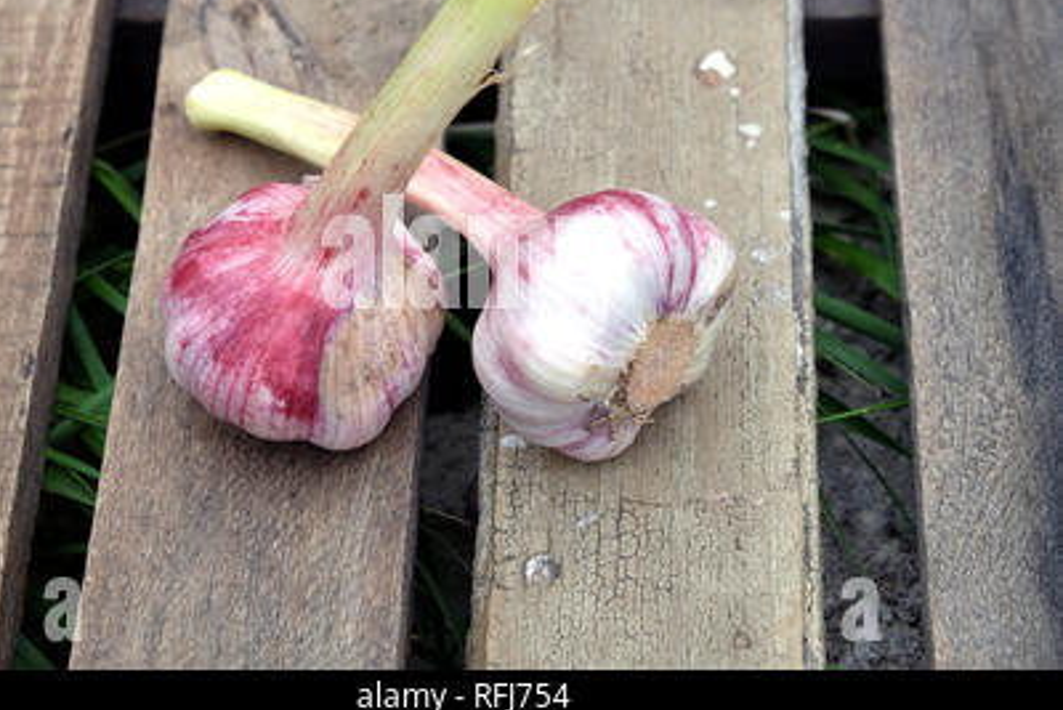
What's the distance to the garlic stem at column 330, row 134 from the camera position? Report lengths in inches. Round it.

18in

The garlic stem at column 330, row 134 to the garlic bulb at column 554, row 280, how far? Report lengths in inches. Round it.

3in

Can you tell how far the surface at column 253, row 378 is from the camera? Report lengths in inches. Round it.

16in

